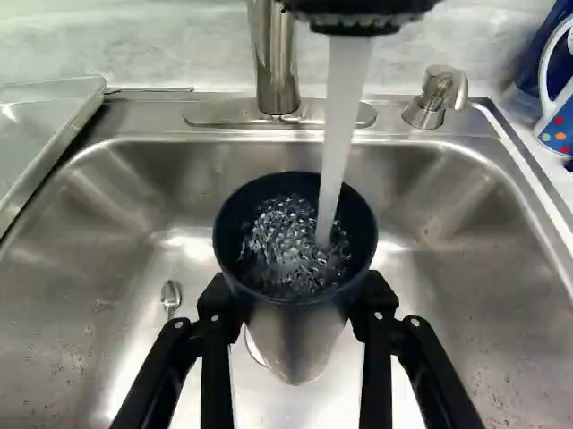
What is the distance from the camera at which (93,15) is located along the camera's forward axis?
26.7 cm

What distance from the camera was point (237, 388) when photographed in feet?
1.030

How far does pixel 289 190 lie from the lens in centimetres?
13.9

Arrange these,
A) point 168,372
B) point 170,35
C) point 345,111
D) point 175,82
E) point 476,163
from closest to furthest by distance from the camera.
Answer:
point 345,111 → point 168,372 → point 476,163 → point 170,35 → point 175,82

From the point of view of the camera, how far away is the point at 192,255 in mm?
400

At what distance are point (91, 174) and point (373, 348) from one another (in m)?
0.374

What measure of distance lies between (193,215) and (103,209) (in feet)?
0.417

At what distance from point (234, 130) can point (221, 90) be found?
105 mm

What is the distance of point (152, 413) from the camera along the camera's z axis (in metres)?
0.083

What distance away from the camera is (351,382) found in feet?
1.025

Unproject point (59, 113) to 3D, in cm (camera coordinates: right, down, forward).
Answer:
(-34.2, -15.9, 30.0)

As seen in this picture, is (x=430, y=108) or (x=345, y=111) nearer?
(x=345, y=111)

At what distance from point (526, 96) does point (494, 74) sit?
0.059 m

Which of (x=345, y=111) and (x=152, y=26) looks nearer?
(x=345, y=111)

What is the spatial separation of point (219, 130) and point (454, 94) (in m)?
0.264

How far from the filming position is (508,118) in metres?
0.290

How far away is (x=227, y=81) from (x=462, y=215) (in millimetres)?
394

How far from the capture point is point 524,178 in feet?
0.777

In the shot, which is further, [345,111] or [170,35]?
[170,35]

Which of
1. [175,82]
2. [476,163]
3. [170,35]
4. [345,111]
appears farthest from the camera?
[175,82]

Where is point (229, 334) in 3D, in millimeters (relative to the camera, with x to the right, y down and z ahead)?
(-38, 67, 126)

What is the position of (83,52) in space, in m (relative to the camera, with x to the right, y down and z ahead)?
(-0.306, -0.247, 0.296)

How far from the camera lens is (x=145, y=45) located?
11.51 inches
